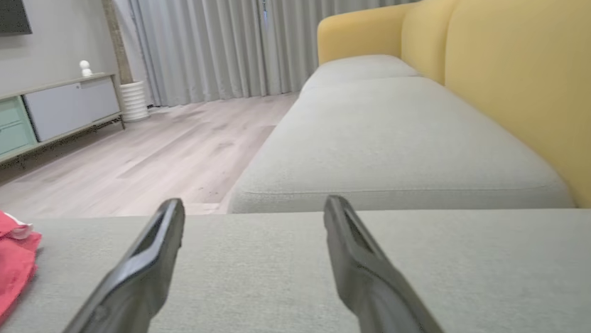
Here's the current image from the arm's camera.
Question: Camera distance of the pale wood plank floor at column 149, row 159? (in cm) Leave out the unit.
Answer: 205.4

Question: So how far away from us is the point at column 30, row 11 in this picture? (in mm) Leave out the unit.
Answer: 2409

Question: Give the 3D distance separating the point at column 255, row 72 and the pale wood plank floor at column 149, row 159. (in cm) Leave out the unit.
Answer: 196.9

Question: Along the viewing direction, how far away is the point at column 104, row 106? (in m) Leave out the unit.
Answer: 2.704

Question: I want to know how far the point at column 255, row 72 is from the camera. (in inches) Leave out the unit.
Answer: 146.5

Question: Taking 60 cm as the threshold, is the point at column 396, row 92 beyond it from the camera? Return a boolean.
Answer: True

